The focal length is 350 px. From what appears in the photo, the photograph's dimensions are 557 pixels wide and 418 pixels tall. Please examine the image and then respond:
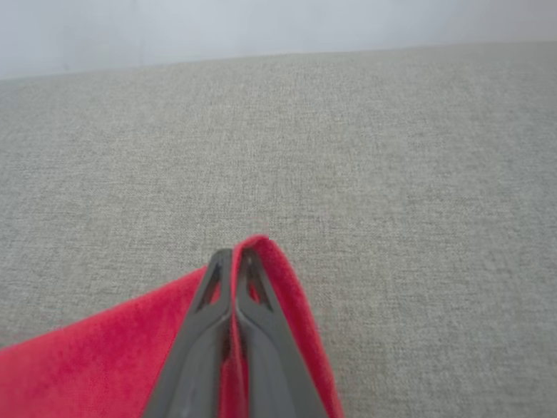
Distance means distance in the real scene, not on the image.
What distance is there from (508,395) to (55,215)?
0.195 metres

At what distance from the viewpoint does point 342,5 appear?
38.9cm

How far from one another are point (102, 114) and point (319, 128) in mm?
138

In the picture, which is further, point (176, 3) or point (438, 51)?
point (176, 3)

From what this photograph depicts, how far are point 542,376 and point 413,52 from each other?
221 mm

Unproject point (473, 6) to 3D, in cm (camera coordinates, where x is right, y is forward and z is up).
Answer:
(19.5, 38.7, 20.3)

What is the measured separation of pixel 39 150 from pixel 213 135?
4.12 inches

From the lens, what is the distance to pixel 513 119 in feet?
0.656

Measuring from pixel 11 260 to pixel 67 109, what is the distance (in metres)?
0.128

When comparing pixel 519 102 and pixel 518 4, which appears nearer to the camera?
pixel 519 102

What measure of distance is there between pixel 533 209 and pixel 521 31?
0.342 m

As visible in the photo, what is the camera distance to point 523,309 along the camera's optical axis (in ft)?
0.410

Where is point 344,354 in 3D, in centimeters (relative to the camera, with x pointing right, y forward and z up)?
(2.2, 11.4, -4.9)

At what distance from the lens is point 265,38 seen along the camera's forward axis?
0.411 metres

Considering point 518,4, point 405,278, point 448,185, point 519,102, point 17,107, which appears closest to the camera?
point 405,278

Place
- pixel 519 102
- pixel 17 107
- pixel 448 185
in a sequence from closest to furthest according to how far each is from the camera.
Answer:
pixel 448 185 < pixel 519 102 < pixel 17 107

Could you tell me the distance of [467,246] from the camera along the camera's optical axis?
0.142 meters

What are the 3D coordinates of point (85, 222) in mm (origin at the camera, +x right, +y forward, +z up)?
(-90, 156, -6)

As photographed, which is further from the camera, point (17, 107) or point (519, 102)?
point (17, 107)

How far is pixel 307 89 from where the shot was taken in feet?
0.745

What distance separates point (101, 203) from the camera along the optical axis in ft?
0.537

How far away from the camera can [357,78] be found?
233 millimetres

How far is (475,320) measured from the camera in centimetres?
12.2
